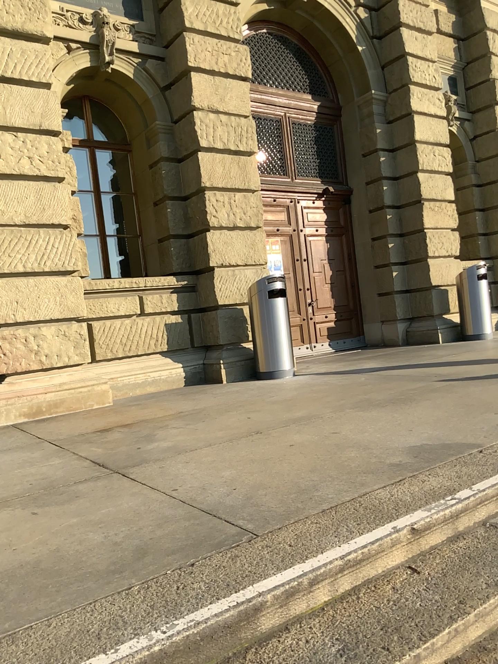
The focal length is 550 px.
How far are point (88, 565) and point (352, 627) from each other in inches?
34.7

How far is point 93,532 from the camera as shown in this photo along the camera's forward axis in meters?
2.15

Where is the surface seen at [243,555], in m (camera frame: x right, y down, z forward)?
(-0.01, 0.76, 1.81)

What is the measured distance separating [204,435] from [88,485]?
1.04 m

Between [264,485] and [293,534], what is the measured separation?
60 centimetres

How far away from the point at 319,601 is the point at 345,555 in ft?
0.57

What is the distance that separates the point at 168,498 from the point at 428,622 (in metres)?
1.25

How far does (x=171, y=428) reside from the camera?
4.05 metres

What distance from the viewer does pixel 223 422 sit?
4.08 meters

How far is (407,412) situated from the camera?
383cm

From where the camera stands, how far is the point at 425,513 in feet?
6.64

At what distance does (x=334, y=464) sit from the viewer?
272 cm

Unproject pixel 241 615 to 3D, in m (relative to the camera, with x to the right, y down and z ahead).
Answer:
(-0.02, 0.81, 1.55)

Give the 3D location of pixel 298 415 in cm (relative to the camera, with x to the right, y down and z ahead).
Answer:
(38, 68, 413)

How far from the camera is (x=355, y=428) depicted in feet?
11.4

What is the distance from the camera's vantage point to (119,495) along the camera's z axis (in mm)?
2572

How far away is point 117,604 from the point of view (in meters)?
1.57
